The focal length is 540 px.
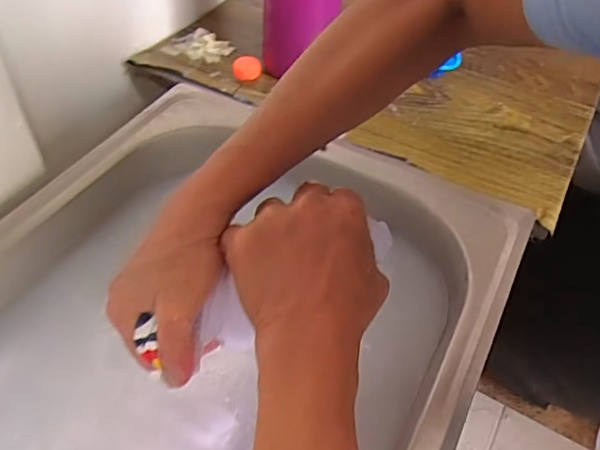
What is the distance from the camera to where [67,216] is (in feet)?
1.61

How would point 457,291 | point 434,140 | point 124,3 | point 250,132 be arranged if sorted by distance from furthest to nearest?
1. point 124,3
2. point 434,140
3. point 457,291
4. point 250,132

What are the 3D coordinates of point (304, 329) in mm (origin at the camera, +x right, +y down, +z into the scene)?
(2, 55, 284)

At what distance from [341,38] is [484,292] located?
0.24 metres

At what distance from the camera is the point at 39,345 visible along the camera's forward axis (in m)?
0.43

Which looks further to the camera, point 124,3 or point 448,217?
point 124,3

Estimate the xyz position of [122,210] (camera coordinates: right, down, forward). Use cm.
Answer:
(-17.4, -1.4, 51.7)

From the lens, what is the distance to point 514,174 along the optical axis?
1.756ft

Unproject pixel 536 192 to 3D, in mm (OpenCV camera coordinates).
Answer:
(226, -31, 520)

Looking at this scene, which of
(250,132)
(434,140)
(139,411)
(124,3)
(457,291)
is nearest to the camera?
(250,132)

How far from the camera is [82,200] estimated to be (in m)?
0.50

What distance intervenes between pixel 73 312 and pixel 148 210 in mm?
121

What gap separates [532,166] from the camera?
0.55 metres

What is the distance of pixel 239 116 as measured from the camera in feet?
1.89

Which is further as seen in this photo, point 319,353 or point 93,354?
point 93,354

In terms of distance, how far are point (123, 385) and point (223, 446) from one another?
3.64 inches

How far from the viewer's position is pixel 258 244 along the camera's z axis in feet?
0.99

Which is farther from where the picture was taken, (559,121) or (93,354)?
(559,121)

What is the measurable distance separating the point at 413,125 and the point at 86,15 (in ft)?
1.30

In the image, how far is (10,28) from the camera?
0.56 meters

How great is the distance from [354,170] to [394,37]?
8.59 inches

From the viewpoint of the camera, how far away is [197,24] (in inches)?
27.77

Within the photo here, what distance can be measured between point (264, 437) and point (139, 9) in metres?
0.57
